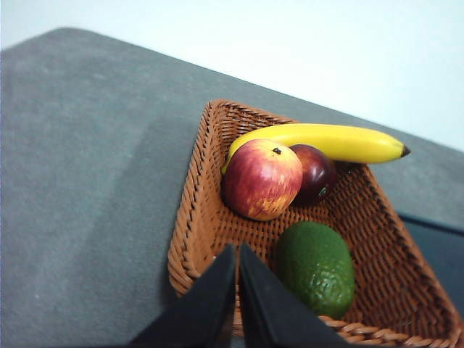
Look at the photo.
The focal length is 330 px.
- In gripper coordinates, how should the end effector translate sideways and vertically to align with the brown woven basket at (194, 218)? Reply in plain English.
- To center the brown woven basket at (194, 218) on the tool axis, the gripper moves 2.9 cm left and 3.2 cm down.
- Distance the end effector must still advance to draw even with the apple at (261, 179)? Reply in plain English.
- The fingertips would draw even with the apple at (261, 179) after a forward move of 15.6 cm.
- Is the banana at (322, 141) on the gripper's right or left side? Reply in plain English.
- For alignment with the banana at (322, 141), the direction of travel is right.
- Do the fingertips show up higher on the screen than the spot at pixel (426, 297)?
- Yes.
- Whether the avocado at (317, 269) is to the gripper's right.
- yes
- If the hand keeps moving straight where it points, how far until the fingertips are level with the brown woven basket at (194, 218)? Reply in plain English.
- Counting only the direction the gripper points, the brown woven basket at (194, 218) is ahead of the jaw tips by 8.7 cm.
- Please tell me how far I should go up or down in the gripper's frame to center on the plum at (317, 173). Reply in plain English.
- The up/down offset of the plum at (317, 173) from the tool axis, in the gripper frame, is 4.6 cm down.
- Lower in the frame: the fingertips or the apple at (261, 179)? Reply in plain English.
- In the frame, the fingertips appear lower than the apple at (261, 179).
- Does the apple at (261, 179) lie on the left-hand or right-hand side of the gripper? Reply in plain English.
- From the hand's current position, the apple at (261, 179) is to the right.
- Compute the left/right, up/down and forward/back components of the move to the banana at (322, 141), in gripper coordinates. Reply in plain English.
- The TCP reaches the banana at (322, 141) after a tool-frame translation of 9.5 cm right, 2.4 cm down and 25.3 cm forward.
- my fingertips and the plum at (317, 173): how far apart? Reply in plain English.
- The distance from the fingertips to the plum at (317, 173) is 22.9 cm.
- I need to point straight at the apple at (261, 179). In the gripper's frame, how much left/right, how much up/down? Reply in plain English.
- In the end effector's frame, pointing the fingers straight at the apple at (261, 179) calls for a shift of 1.9 cm right and 3.1 cm down.
